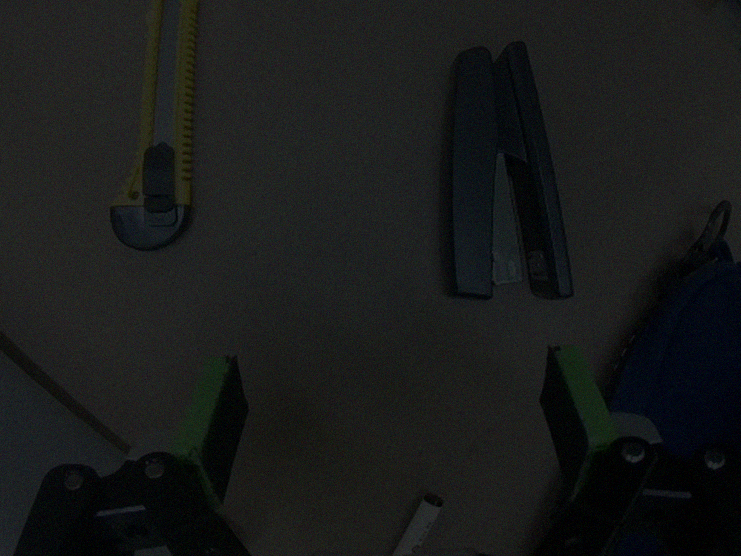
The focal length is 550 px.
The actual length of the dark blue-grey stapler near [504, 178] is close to 106 millimeters.
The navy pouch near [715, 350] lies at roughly 226 millimeters from the camera.
